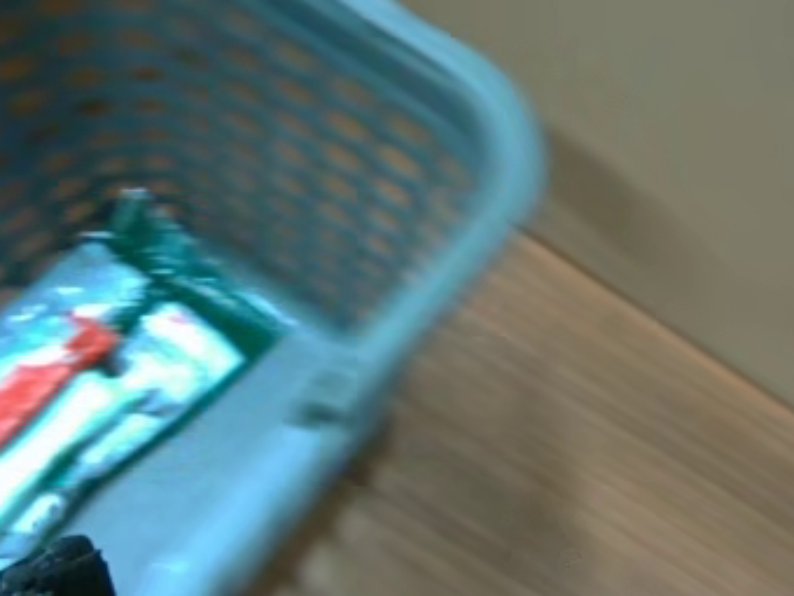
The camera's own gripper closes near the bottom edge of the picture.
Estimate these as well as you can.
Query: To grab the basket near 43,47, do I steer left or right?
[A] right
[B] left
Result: [B] left
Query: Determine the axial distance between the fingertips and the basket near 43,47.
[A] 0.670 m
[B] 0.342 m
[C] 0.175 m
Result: [B] 0.342 m
